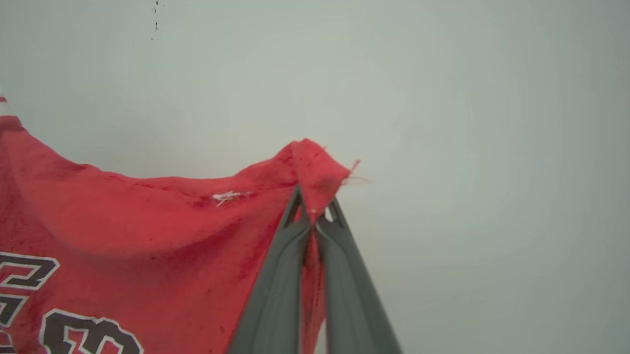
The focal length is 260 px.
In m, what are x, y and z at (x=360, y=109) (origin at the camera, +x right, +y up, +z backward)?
(0.068, 0.102, -0.383)

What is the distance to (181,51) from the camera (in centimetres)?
43.7

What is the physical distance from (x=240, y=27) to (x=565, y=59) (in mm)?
472

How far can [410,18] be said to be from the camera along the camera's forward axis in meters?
0.361

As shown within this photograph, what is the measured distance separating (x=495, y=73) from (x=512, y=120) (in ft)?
0.224

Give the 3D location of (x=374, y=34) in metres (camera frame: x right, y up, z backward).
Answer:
(0.087, 0.211, -0.372)

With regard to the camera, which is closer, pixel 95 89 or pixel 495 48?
pixel 495 48

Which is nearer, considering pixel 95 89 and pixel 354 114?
pixel 354 114

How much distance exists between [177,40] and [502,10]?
1.669 feet

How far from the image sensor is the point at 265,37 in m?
0.405

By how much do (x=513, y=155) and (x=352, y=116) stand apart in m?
0.230

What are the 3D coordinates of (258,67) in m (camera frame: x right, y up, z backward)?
(-0.093, 0.180, -0.415)

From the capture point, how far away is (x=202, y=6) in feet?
1.384

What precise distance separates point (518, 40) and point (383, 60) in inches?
7.02

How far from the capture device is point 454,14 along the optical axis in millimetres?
350

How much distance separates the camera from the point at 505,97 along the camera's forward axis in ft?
1.127

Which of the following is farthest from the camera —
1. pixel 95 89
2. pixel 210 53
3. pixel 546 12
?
pixel 95 89

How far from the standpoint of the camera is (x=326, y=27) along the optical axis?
1.265ft

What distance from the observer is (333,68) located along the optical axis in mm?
387

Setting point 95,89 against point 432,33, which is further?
point 95,89

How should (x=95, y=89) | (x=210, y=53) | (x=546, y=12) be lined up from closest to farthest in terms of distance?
1. (x=546, y=12)
2. (x=210, y=53)
3. (x=95, y=89)

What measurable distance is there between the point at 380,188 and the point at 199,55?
37.8 cm

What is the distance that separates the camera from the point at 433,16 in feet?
1.166
